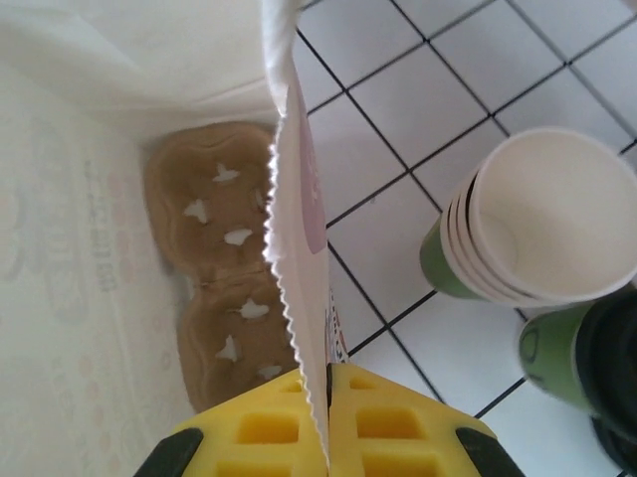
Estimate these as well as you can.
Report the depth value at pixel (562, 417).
Pixel (562, 417) appears at a camera distance of 12.5 inches.
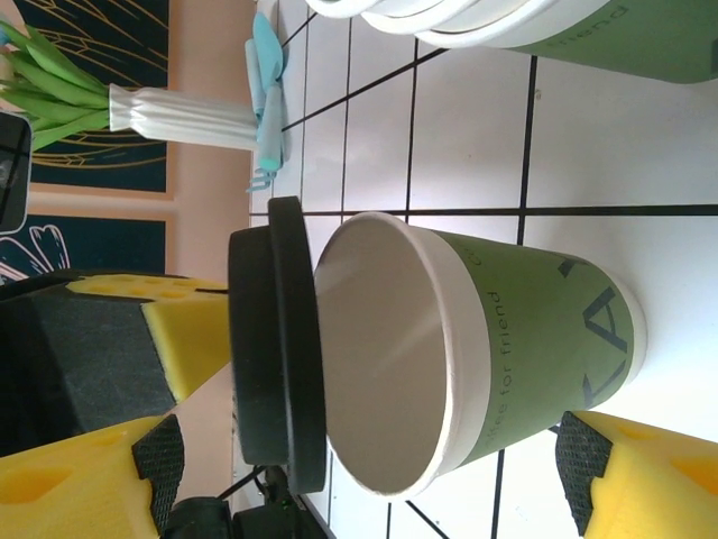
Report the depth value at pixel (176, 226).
Pixel (176, 226) appears at a camera distance of 26.9 inches.
